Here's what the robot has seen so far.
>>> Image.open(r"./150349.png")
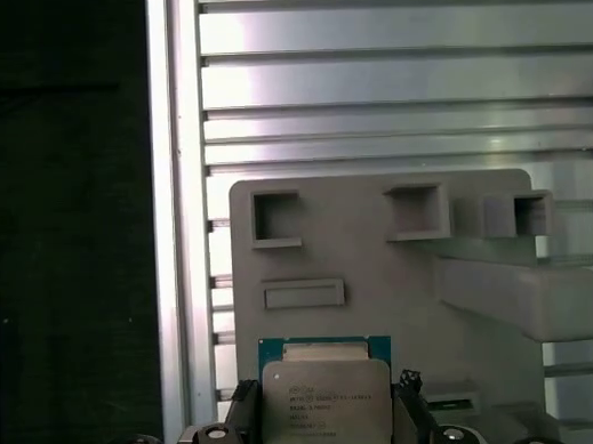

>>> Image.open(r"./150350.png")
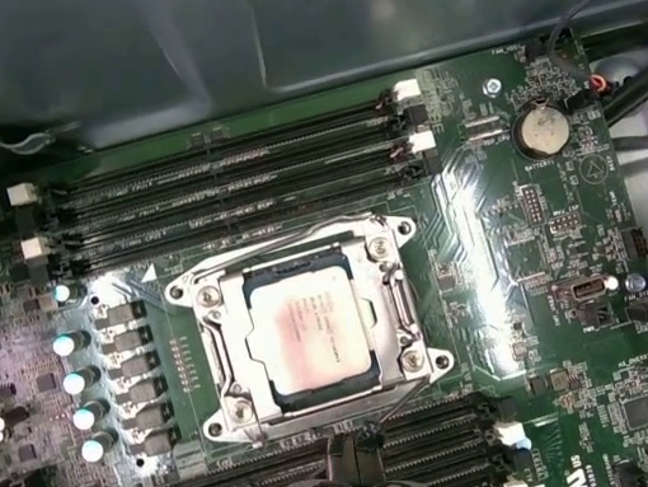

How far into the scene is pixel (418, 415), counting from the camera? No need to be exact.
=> approx. 199 mm
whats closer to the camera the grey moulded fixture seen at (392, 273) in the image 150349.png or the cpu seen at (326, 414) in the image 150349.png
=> the cpu
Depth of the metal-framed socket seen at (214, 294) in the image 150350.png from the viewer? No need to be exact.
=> approx. 195 mm
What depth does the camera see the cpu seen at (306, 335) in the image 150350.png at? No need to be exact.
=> approx. 194 mm
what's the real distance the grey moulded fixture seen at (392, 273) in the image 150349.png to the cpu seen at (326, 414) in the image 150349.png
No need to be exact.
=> approx. 183 mm
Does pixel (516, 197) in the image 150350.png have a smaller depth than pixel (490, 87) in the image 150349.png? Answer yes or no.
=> yes
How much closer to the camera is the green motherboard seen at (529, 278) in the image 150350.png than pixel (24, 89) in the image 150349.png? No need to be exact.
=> 861 mm
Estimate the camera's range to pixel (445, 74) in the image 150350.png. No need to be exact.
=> approx. 212 mm
